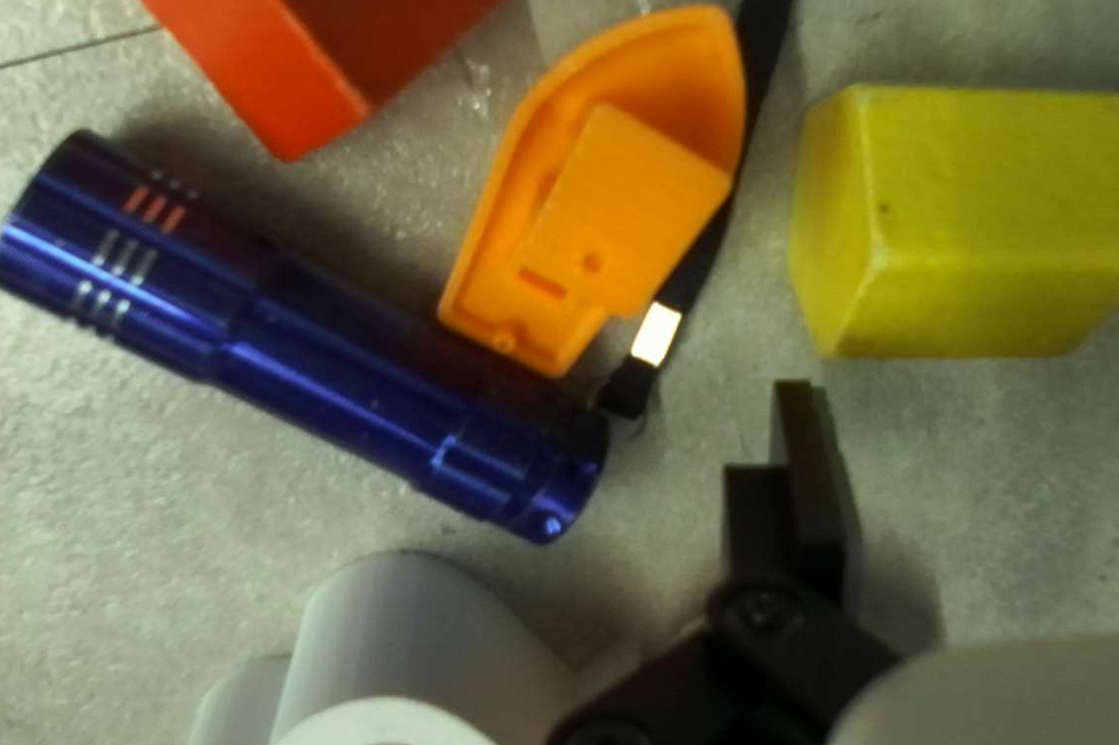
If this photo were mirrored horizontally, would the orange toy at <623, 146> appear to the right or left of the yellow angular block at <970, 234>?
Right

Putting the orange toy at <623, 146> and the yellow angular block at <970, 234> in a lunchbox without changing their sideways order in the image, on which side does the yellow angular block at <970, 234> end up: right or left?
Right

